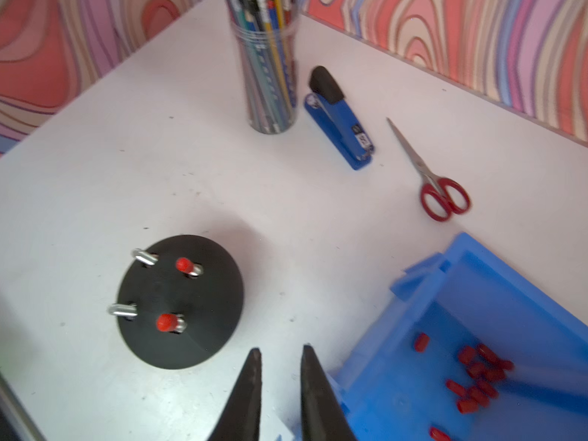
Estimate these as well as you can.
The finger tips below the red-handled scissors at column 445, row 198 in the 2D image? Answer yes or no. Yes
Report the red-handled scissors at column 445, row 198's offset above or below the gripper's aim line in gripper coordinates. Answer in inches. 2.0 in down
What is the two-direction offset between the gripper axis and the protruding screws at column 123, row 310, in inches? 4.9 in left and 2.4 in down
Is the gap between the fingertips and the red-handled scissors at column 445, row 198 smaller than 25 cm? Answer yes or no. No
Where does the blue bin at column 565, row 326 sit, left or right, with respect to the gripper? Right
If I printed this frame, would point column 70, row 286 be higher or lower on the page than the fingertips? Higher
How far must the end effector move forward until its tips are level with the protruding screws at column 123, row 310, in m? Roughly 0.080 m
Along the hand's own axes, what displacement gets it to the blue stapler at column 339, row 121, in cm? 7.9 cm right, 4.1 cm up and 32.4 cm forward
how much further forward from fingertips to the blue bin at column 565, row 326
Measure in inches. Roughly 3.1 in
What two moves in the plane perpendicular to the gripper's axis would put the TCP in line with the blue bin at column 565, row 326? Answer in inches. 8.6 in right and 2.8 in down
